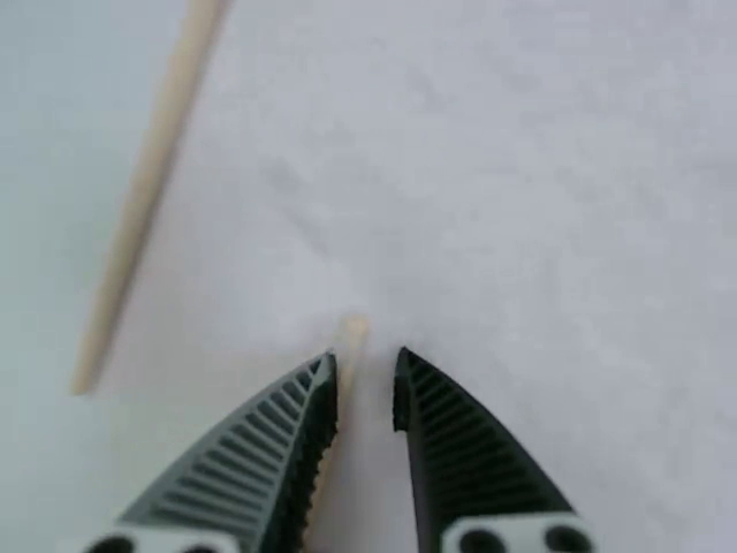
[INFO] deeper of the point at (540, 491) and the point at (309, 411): The point at (309, 411).
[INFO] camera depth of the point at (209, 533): 0.08 meters.
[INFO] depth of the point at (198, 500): 0.09 meters.
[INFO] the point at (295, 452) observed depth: 0.10 meters.
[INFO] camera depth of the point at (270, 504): 0.09 meters.
